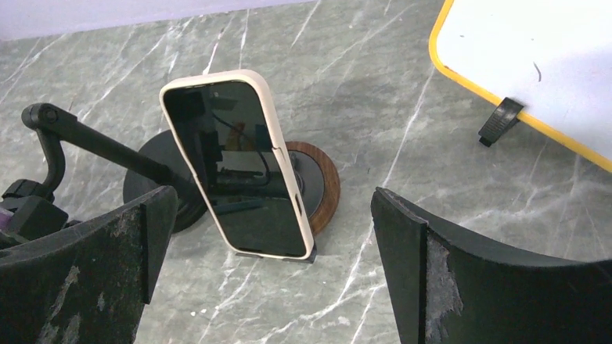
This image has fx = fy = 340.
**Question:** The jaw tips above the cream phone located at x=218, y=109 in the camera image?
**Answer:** No.

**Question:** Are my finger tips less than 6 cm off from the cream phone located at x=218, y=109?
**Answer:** No

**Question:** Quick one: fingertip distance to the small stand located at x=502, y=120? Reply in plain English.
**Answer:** The separation between the fingertips and the small stand located at x=502, y=120 measures 18.2 cm.

